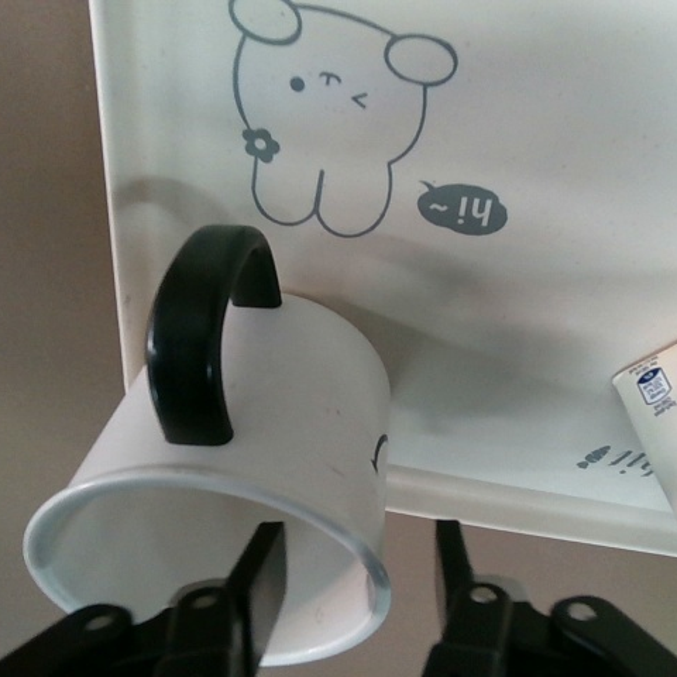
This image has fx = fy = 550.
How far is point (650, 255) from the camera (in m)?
0.178
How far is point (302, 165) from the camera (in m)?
0.163
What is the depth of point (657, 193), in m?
0.165
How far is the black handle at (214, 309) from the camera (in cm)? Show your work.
Real size: about 5.5 cm
Edges: (167, 439), (245, 226)
Apparent size = sqrt((245 - 167)^2 + (439 - 226)^2) = 227 px
Depth = focal length * real size / apparent size = 550 * 5.5 / 227 = 13.3 cm
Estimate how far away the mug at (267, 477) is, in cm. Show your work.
Real size: about 7.9 cm
Edges: (124, 399), (381, 540)
Apparent size = sqrt((381 - 124)^2 + (540 - 399)^2) = 293 px
Depth = focal length * real size / apparent size = 550 * 7.9 / 293 = 14.8 cm
